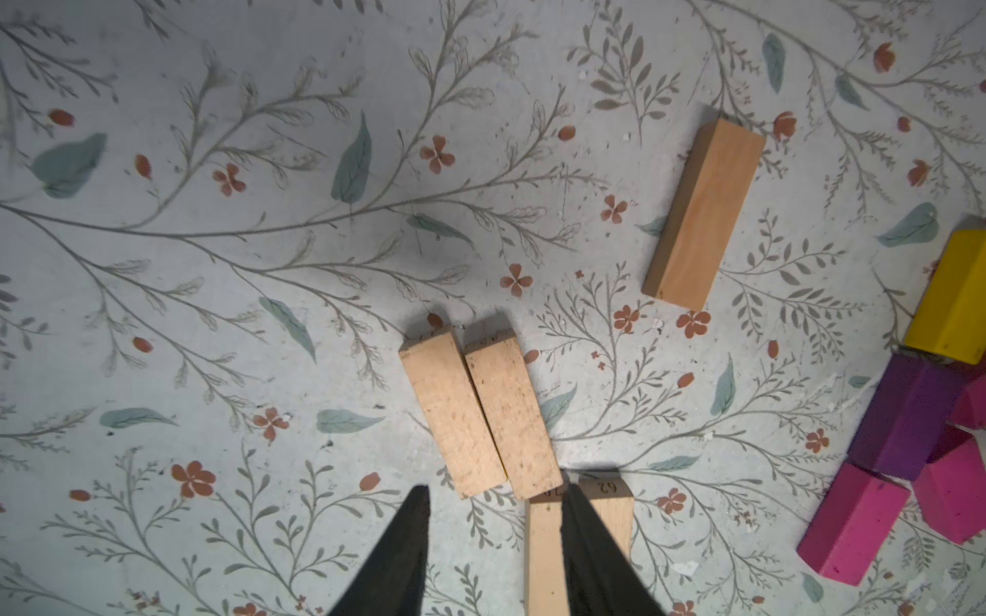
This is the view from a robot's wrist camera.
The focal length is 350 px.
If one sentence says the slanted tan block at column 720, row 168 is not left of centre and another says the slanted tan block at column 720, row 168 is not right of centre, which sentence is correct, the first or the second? the first
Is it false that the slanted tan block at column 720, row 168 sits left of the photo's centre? yes
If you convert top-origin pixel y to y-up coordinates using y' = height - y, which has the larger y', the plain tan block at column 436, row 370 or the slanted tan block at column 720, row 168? the slanted tan block
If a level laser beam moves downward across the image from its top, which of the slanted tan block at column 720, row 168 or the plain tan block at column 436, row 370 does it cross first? the slanted tan block
